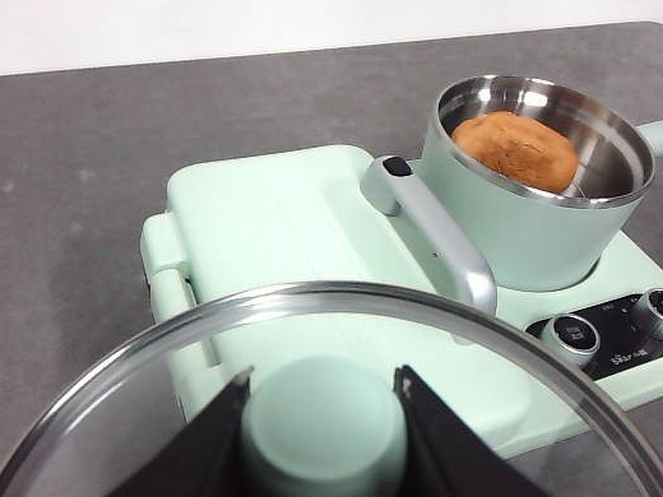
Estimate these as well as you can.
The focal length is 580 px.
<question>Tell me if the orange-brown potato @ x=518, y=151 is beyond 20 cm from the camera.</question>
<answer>yep</answer>
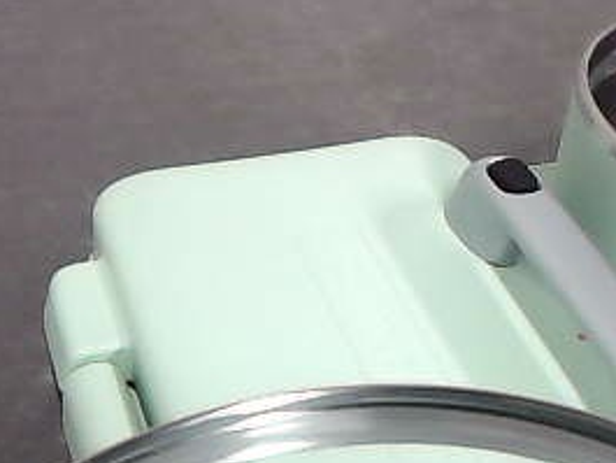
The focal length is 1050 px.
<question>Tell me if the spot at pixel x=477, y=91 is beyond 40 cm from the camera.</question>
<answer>yep</answer>
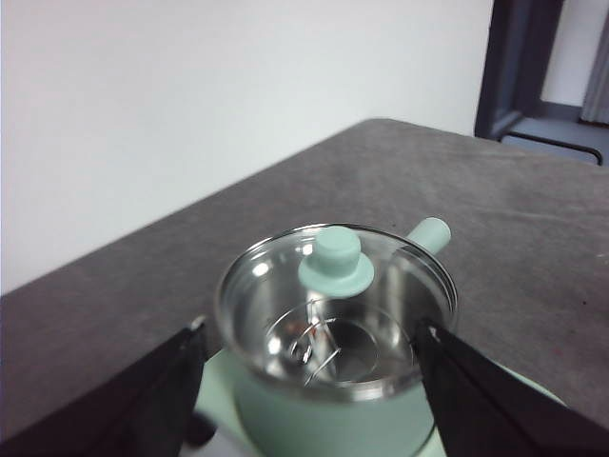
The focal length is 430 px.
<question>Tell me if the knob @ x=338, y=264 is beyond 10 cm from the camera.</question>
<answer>yep</answer>
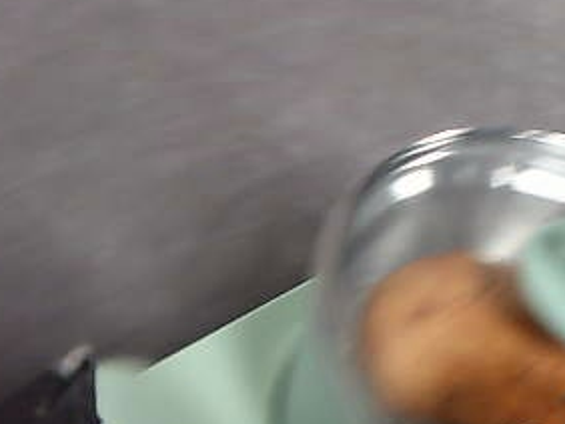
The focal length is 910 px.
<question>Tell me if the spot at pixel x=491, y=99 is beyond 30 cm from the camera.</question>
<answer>yep</answer>
